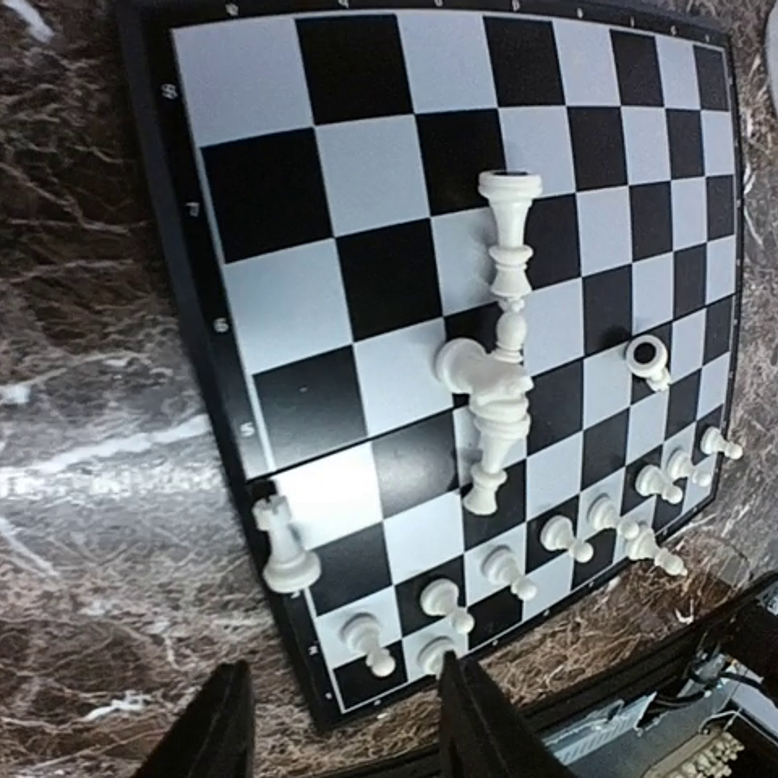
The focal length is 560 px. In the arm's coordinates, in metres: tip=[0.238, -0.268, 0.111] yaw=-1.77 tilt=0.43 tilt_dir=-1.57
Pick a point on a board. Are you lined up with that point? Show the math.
Board: pixel (321, 136)
Going straight down, the gripper lands at: (231, 491)
Error right in the image ~ 0.032 m
Error up in the image ~ 0.101 m
Image right, in the arm's axes = (cos(yaw), sin(yaw)) = (cos(-1.77), sin(-1.77)) = (-0.198, -0.980)
Image up, in the arm's axes = (-sin(yaw), cos(yaw)) = (0.980, -0.198)
Move = error right * image right + error up * image up = 0.032 * (-0.198, -0.980) + 0.101 * (0.980, -0.198) = (0.093, -0.051) m
New position = tip + move = (0.238, -0.268) + (0.093, -0.051) = (0.331, -0.319) m
Length of the move = sqrt(0.093**2 + (-0.051)**2) = 0.106 m
Lined up (within 0.02 m)? 0.106 >= 0.02, so no
